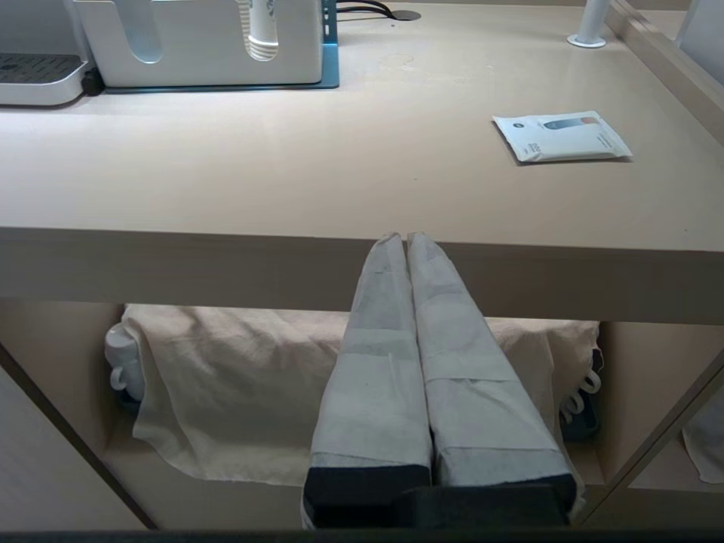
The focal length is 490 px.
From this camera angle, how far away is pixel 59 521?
0.957 m

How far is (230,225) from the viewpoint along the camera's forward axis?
42.9 cm

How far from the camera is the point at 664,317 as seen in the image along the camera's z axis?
1.560ft

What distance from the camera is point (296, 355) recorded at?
74.4 cm

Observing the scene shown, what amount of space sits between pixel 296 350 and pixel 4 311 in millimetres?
369

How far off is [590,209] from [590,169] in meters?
0.071

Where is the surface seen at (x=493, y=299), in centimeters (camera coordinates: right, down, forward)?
(12.2, 2.6, 45.5)

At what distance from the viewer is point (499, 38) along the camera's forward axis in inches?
30.31

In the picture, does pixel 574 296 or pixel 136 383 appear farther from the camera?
pixel 136 383

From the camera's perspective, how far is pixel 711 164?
1.649 feet

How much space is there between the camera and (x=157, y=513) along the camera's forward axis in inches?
36.64

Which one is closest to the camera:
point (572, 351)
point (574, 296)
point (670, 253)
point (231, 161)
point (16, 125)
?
point (670, 253)

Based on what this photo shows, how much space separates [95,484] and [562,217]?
2.740 feet

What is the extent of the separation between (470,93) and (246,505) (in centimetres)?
76.0

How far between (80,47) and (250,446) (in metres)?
0.614

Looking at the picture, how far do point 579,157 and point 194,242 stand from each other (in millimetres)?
390

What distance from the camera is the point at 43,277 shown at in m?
0.478

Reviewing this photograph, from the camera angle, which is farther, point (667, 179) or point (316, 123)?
point (316, 123)

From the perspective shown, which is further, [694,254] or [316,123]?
[316,123]

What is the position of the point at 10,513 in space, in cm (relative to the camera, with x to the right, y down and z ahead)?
(-68.3, 47.1, 94.6)

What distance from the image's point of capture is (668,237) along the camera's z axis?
420 millimetres

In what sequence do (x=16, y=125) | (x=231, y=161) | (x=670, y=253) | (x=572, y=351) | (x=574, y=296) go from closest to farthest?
(x=670, y=253)
(x=574, y=296)
(x=231, y=161)
(x=16, y=125)
(x=572, y=351)

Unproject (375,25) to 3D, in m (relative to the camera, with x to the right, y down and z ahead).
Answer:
(0.022, -0.407, 0.817)
